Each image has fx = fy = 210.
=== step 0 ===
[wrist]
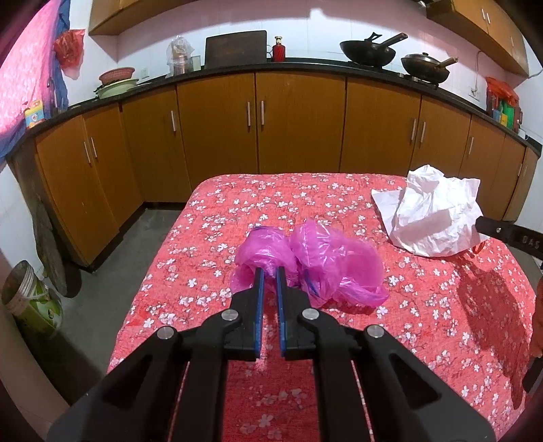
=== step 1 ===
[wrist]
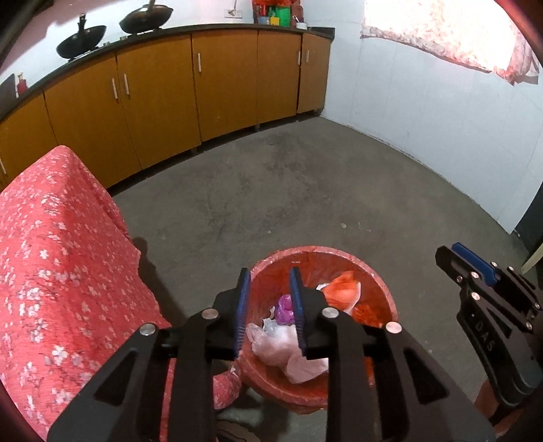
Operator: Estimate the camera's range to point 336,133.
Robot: 146.6 centimetres
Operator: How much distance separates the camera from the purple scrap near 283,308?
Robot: 41.1 centimetres
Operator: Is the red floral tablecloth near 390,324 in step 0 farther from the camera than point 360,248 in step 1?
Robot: no
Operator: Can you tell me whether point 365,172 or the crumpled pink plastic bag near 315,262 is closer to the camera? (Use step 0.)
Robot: the crumpled pink plastic bag near 315,262
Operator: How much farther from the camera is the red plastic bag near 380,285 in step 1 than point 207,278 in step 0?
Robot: 13.9 centimetres
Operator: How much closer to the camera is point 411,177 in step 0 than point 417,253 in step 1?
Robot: 48.9 centimetres
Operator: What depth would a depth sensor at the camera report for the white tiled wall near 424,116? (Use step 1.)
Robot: 105.5 centimetres
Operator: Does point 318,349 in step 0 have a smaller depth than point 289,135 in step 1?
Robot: yes
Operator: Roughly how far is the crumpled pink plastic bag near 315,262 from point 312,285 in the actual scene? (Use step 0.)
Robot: 1.8 centimetres
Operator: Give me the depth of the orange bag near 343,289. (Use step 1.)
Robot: 36.8 centimetres
